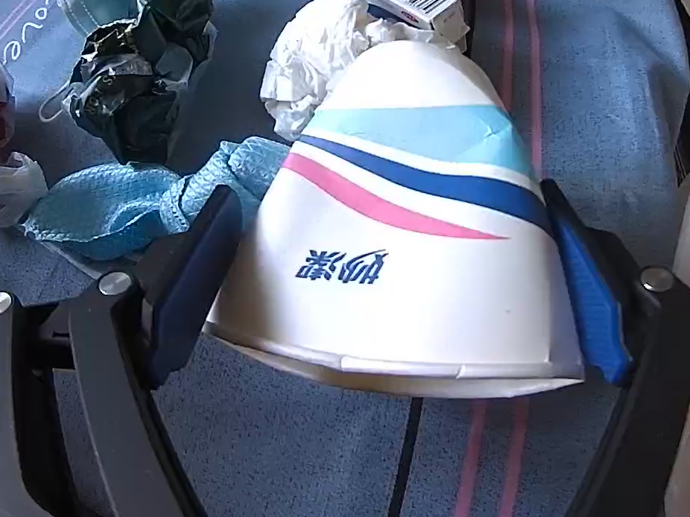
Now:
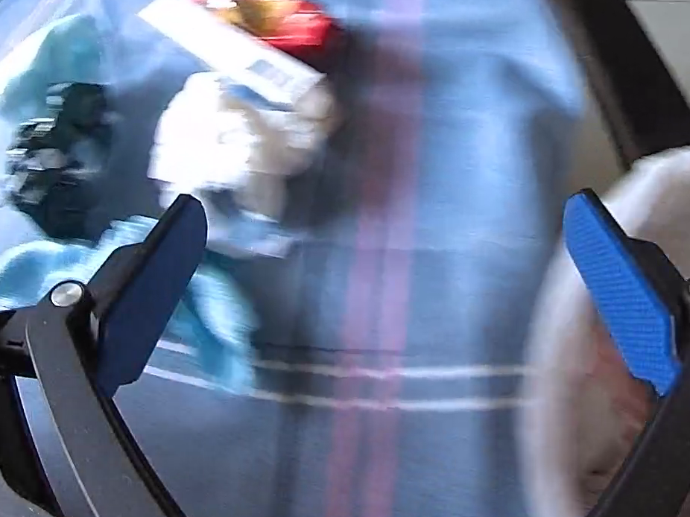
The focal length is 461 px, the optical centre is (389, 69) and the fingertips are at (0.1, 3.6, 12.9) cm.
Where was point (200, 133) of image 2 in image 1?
[325, 47]
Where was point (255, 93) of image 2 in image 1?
[384, 9]
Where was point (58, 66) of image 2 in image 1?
out of view
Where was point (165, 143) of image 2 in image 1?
[282, 58]
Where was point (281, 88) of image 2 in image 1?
[415, 4]
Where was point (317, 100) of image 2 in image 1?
[458, 26]
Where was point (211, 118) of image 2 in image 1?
[341, 30]
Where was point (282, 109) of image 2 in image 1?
[416, 27]
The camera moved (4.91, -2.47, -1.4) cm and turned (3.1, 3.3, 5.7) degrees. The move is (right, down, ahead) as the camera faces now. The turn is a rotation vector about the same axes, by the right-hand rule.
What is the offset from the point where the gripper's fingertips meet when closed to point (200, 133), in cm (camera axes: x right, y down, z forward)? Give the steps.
Match in image 1: (325, 47)
Lens distortion: too large to triangulate
Depth by eye ≈ 18.0 cm
Right of the camera ≈ -7.9 cm
Down from the camera ≈ 2.7 cm
From the fingertips = (right, down, depth) − fingertips = (-7.9, 2.7, 18.0) − (0.1, 3.6, 12.9) = (-8.0, -0.9, 5.1) cm
Between the fingers? no
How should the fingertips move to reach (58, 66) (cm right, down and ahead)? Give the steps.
Match in image 1: out of view, so can't triangulate
Depth by eye ≈ 20.8 cm
Right of the camera ≈ -18.4 cm
Down from the camera ≈ -0.2 cm
From the fingertips = (right, down, depth) − fingertips = (-18.4, -0.2, 20.8) − (0.1, 3.6, 12.9) = (-18.5, -3.8, 7.9) cm
Between the fingers? no
